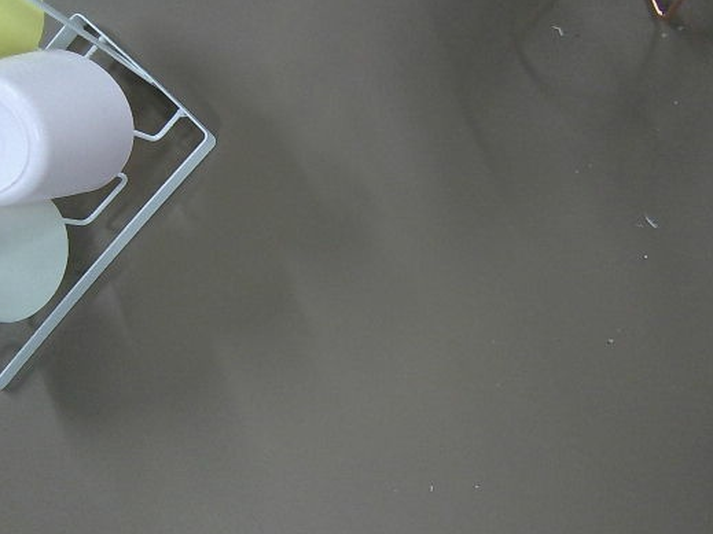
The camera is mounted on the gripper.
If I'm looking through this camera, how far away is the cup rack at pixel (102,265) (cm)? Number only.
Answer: 42.1
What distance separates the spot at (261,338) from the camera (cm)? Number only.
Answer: 40.5
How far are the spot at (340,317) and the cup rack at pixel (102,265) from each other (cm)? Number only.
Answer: 16.2
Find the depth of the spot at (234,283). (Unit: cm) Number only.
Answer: 41.0
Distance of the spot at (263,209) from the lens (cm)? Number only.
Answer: 41.0
